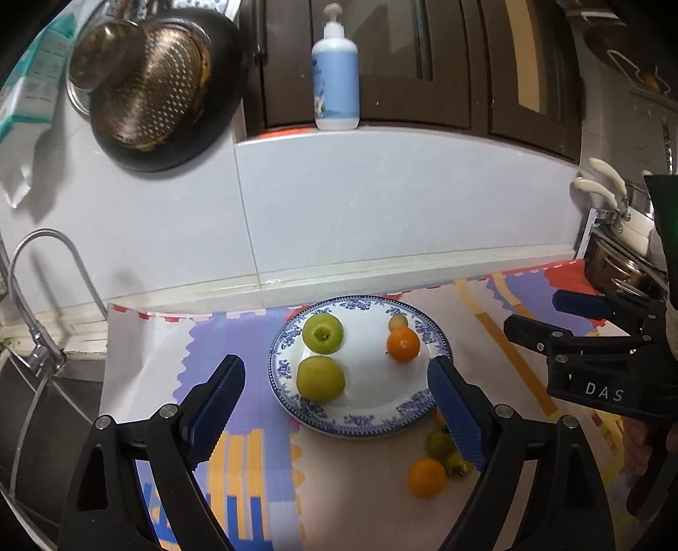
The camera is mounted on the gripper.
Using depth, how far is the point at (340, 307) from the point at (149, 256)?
They're about 30.3 centimeters apart.
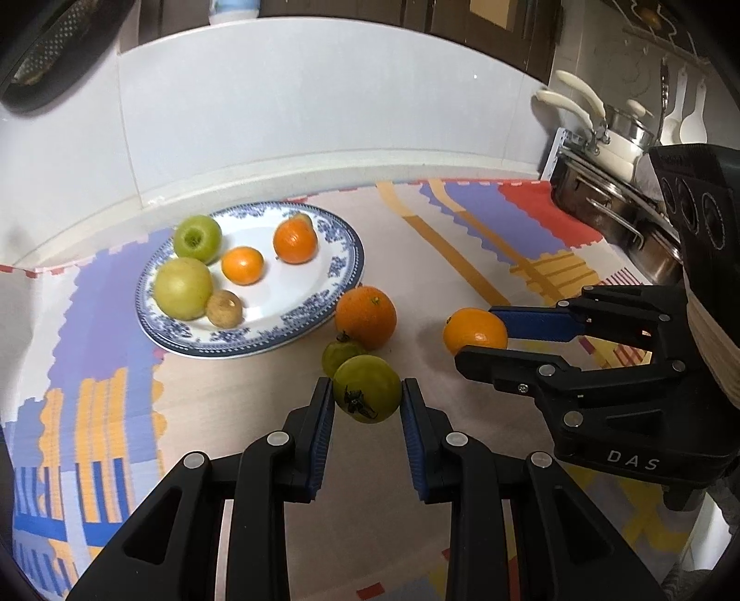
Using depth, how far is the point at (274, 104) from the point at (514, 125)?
They're about 41.6 centimeters apart.
